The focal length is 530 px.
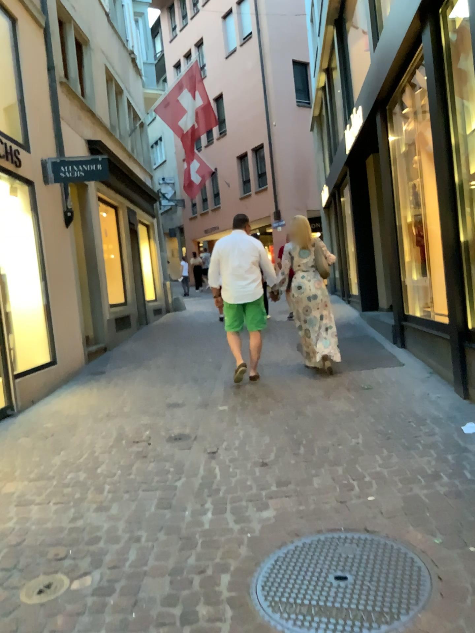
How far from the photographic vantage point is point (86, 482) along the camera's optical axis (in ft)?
11.0

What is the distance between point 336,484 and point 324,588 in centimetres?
90

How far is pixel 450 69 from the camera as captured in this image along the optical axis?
162 inches

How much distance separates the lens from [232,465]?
343cm

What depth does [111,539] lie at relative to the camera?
8.67 ft

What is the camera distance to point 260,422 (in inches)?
167

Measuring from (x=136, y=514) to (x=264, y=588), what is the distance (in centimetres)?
101

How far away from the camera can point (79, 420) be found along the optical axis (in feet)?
15.4

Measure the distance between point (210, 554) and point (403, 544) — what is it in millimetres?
856

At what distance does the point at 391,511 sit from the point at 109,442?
7.47ft

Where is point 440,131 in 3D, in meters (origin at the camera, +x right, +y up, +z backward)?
(1.58, 1.38, -4.11)

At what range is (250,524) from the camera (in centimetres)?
264

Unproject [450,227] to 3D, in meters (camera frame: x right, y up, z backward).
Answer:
(1.63, 0.63, -4.05)

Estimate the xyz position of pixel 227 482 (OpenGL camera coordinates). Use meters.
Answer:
(-0.05, -1.03, -3.17)

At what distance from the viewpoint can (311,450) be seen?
11.5 feet

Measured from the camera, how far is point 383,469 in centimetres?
305
